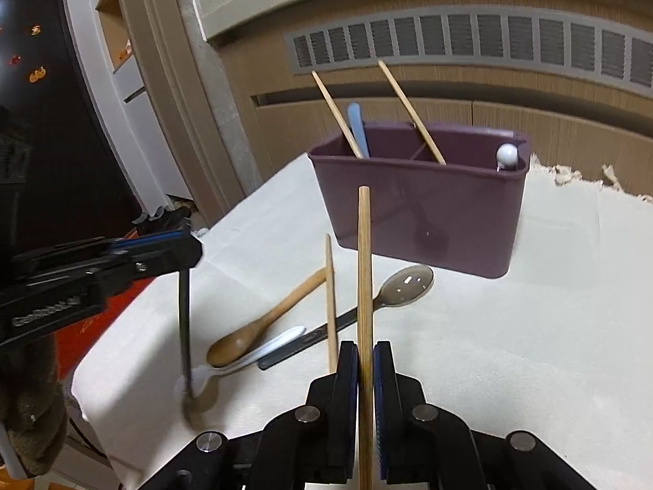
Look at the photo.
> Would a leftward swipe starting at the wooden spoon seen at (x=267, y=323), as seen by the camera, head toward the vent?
No
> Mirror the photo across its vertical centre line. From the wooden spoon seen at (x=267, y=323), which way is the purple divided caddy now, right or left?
Left
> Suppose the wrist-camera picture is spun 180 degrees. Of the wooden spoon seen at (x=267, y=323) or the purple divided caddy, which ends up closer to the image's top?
The wooden spoon
